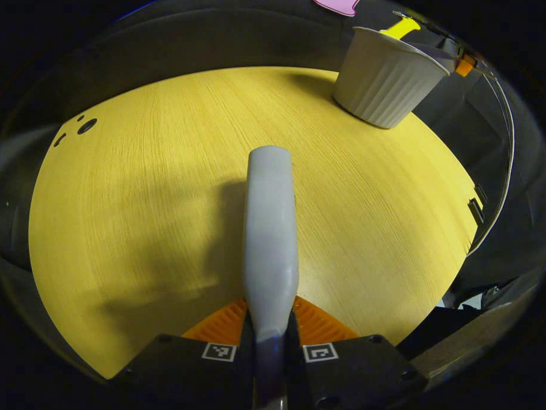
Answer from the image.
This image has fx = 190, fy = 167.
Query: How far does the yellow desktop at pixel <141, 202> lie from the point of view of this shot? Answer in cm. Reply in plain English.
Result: I'd say 16.8 cm.
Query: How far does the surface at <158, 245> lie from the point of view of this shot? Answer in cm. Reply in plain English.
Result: I'd say 15.5 cm.
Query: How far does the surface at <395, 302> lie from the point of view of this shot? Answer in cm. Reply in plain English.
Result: I'd say 16.9 cm.
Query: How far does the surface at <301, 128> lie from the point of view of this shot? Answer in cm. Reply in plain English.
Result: I'd say 25.6 cm.
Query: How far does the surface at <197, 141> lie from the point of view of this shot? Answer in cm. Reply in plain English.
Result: I'd say 21.3 cm.
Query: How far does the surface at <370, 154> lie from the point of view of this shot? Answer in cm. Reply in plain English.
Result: I'd say 26.2 cm.
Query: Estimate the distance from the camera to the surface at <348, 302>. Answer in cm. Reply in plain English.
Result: Looks like 16.3 cm.
